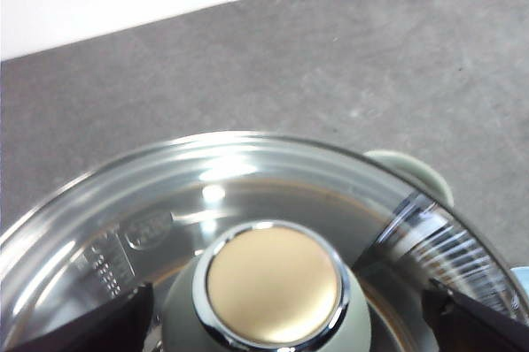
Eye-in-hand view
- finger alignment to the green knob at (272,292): 5 mm left, then 7 mm up
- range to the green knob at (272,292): 120 mm
